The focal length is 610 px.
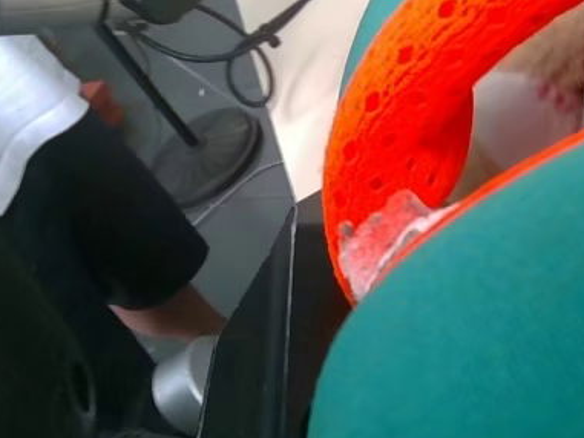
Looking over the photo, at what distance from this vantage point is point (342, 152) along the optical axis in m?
0.06

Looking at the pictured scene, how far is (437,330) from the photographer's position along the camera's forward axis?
5.5 cm

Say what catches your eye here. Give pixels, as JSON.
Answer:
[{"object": "orange mesh strap", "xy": [532, 13]}]

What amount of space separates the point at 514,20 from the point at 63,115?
23.03 inches

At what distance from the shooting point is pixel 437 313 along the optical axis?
5.6 cm

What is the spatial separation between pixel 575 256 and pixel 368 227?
22 mm

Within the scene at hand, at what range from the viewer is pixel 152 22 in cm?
41.4

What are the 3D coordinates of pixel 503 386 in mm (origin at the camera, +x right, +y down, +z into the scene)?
(18, 14, 51)

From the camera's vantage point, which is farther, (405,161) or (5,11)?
(5,11)

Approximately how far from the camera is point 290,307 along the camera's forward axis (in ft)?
0.21

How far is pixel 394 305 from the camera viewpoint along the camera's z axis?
0.194 ft

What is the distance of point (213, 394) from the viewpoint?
0.229ft

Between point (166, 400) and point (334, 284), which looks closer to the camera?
point (334, 284)

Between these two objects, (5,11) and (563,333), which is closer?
(563,333)

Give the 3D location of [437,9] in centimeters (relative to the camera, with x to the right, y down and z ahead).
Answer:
(1.5, -2.1, 5.9)

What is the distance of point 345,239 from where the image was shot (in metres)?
0.07

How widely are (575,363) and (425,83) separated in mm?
30
